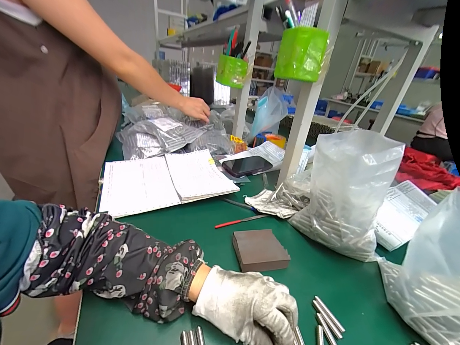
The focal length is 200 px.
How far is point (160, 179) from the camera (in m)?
0.501
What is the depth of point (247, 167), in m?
0.640
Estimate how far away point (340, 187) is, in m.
0.305
